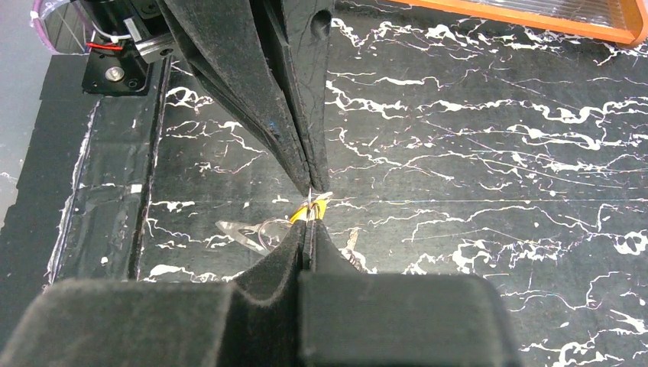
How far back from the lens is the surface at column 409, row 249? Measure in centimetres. 34.0 centimetres
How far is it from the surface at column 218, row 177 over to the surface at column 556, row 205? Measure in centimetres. 38.1 centimetres
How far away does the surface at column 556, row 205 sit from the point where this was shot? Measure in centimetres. 37.6 centimetres
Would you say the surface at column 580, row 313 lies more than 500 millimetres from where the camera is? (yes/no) No
